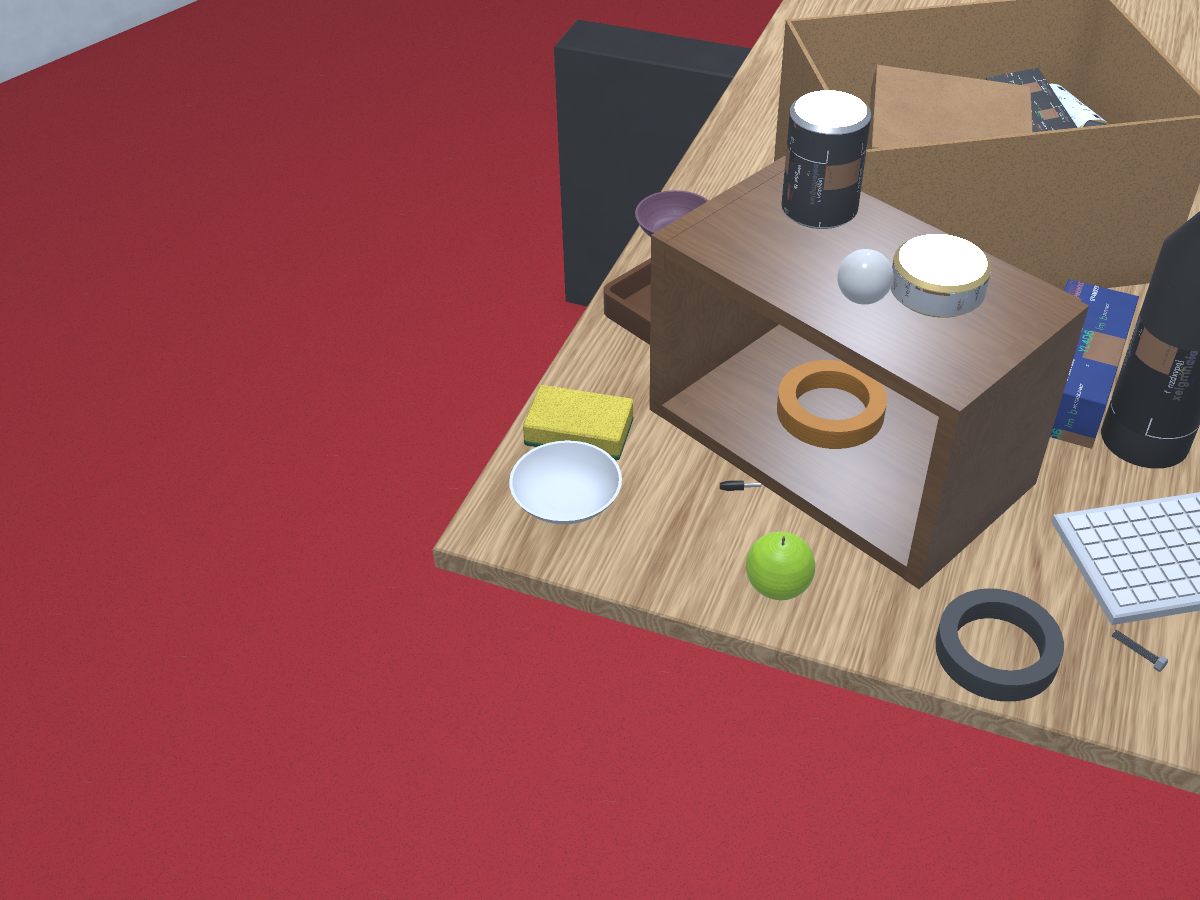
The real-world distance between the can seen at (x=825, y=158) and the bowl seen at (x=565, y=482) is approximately 41 cm.
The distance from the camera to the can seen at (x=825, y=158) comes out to 122 cm.
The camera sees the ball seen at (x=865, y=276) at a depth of 116 cm.
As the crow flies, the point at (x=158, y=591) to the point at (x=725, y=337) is 142 cm.
